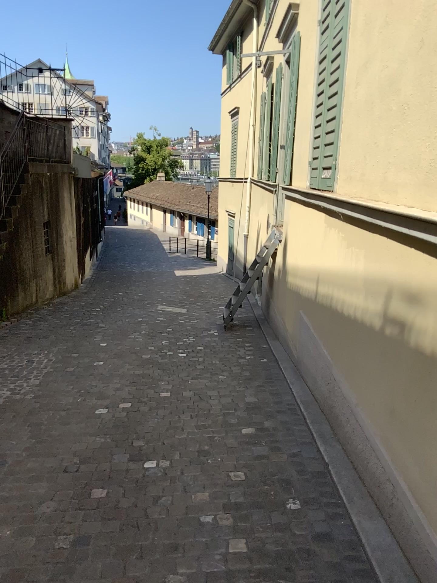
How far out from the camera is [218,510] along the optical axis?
2.46 meters

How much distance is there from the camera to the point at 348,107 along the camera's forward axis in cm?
324

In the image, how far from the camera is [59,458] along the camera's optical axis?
10.1ft

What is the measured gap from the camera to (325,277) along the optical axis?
12.1ft

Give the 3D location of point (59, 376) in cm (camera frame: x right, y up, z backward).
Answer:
(-156, -84, -476)

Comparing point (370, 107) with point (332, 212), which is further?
point (332, 212)

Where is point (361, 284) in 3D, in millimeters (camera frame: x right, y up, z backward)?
(819, 29, -2803)

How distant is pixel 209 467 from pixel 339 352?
3.67 feet

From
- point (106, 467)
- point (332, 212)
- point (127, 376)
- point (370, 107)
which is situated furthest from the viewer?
point (127, 376)

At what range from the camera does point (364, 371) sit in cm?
269

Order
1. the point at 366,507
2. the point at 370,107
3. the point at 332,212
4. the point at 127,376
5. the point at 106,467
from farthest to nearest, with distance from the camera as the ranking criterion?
the point at 127,376
the point at 332,212
the point at 106,467
the point at 370,107
the point at 366,507

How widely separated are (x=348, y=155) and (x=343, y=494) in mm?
2046

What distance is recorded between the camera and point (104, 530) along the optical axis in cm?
232

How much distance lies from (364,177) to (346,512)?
1790 millimetres

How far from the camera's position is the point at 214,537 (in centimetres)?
225

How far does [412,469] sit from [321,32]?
3.30 metres

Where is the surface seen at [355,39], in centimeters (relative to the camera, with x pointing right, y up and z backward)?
(85, 158, -306)

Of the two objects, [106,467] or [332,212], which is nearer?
[106,467]

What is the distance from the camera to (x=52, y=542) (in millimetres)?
2236

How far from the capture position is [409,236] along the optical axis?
2141 mm

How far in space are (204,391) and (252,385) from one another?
48 centimetres

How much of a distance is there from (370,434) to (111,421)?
6.41 ft
